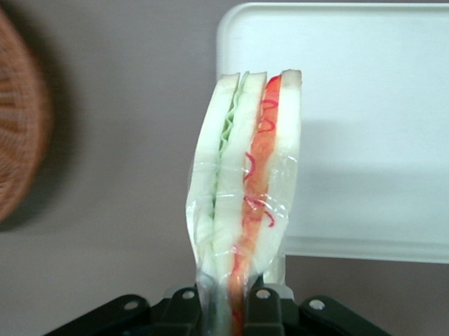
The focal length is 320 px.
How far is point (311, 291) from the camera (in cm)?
38.0
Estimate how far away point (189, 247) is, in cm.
38.4
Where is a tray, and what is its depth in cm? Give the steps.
Location: (407, 129)
Opposite edges: (369, 259), (370, 4)
Span in the image = sqrt((370 - 369)^2 + (259 - 4)^2) = 255 px
Actual span: about 27.2 cm
Distance = focal length * actual span / span in the image = 320 * 27.2 / 255 = 34.1 cm
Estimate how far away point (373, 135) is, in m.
0.339
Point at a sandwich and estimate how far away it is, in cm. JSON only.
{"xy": [250, 178], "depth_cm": 13.8}
